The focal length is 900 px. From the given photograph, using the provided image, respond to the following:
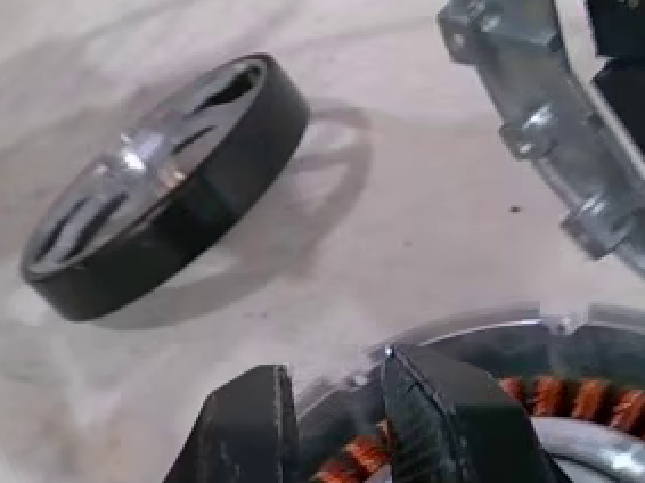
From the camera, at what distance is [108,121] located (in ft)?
1.01

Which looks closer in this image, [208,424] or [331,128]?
[208,424]

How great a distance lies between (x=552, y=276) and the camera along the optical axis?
184 mm

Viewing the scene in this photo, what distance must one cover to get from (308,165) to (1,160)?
13.5 cm

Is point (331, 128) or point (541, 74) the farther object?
point (331, 128)

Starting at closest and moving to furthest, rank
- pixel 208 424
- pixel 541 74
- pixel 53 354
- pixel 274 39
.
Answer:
pixel 208 424, pixel 541 74, pixel 53 354, pixel 274 39

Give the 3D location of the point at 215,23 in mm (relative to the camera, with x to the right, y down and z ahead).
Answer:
(-38, -76, 325)

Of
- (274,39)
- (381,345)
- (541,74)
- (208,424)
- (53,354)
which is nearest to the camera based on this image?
(208,424)

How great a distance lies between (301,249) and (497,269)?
0.05 meters

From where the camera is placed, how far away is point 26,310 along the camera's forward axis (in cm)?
25.1

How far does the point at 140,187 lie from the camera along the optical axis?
21.8 cm

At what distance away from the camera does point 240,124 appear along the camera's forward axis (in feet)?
0.71

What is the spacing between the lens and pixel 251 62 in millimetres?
241

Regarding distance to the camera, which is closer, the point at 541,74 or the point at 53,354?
the point at 541,74

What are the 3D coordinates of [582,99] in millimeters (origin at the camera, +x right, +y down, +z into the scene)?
(31, -17, 115)

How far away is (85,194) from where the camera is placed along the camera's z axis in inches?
9.40

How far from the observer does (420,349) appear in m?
0.10

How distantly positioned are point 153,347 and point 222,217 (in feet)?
0.12

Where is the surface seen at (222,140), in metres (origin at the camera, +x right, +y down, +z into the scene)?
(-0.024, -0.023, 0.213)

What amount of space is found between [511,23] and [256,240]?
0.426 ft

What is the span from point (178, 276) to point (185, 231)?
2.8 cm

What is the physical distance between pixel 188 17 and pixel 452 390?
27.6 cm

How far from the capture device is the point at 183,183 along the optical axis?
0.21 meters
